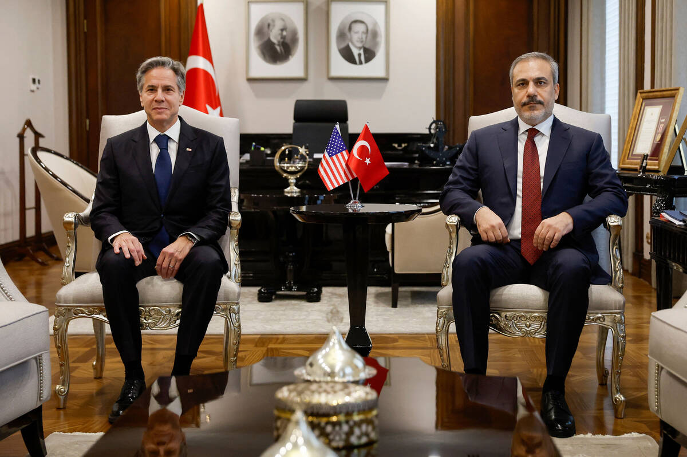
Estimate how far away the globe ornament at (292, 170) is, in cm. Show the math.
Edges: (291, 144), (291, 196)
Actual size: about 32.8 cm
Size in pixels = 196 - 144 = 52 px
Focal length: about 690 px
Distance = focal length * actual size / size in pixels = 690 * 32.8 / 52 = 435.2 cm
